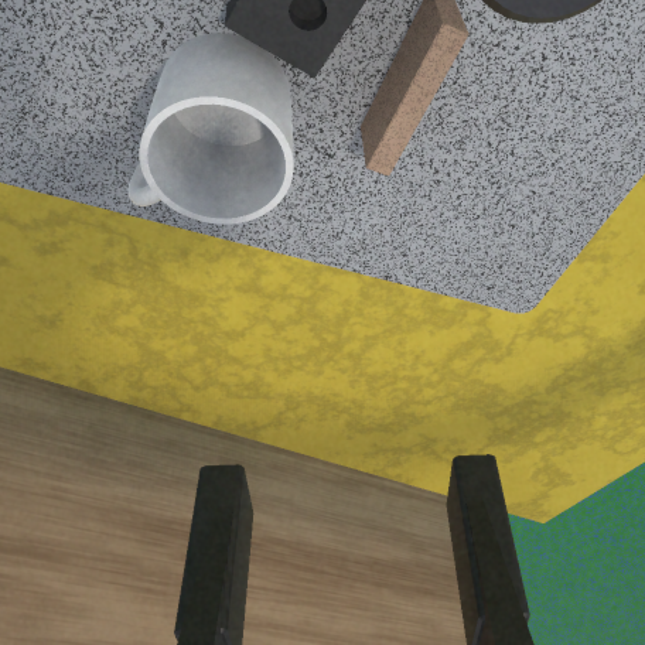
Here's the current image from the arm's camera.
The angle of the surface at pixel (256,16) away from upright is 90 degrees.
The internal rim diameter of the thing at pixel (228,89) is 69 millimeters.
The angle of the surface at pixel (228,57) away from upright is 1 degree.
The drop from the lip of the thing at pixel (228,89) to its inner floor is 69 millimeters.
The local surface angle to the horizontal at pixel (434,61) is 1 degree.
